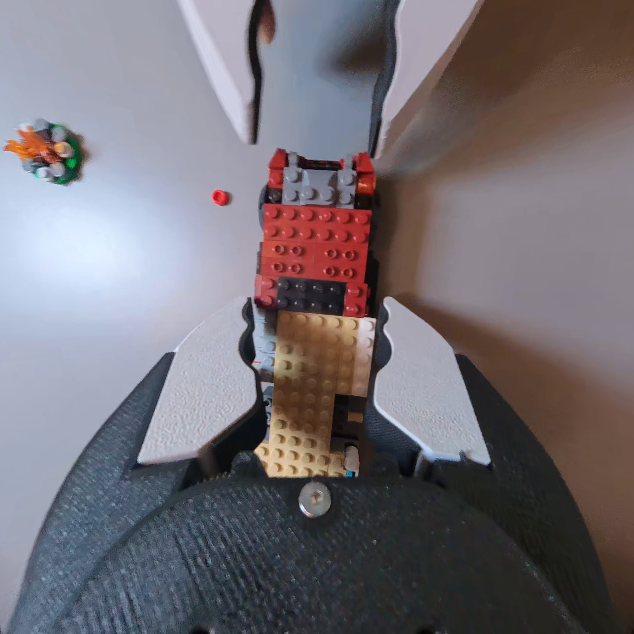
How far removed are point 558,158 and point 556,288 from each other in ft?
0.208

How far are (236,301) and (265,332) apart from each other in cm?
2.4

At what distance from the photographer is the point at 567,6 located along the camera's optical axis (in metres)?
0.123

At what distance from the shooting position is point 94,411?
17.1 centimetres

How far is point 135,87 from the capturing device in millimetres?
146

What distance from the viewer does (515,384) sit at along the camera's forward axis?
145mm

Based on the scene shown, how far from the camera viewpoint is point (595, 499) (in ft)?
0.479

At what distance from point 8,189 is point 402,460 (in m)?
0.253

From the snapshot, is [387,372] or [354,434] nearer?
[387,372]

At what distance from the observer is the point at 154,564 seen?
4.2 centimetres

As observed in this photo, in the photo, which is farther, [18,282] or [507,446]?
[18,282]

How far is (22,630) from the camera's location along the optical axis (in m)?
0.038

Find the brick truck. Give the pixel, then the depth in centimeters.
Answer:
[315,261], 12.3 centimeters

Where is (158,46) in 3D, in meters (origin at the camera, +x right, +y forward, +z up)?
(-0.085, 0.143, 0.145)

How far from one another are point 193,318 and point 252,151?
0.100 metres

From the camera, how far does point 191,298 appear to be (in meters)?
0.157

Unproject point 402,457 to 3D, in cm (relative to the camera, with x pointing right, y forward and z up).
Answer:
(2.2, 6.7, -3.5)

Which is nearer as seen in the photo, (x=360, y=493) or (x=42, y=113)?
(x=360, y=493)
